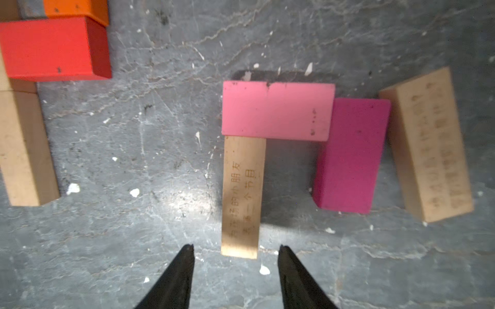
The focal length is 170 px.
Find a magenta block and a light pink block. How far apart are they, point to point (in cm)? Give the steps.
Magenta block: pixel (351, 155), depth ~ 9.6 cm
Light pink block: pixel (277, 111), depth ~ 9.6 cm
Gap across the image ~ 4.7 cm
Depth gap = 9.6 - 9.6 = 0.0 cm
Total distance = sqrt(gap across the image**2 + depth gap**2) = sqrt(4.7**2 + 0.0**2) = 4.7 cm
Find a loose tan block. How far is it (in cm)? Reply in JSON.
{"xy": [429, 144], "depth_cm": 9.2}
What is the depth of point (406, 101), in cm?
9.0
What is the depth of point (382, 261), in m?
0.121
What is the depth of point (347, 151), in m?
0.096
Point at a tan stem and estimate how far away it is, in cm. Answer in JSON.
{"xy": [240, 198], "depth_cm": 10.8}
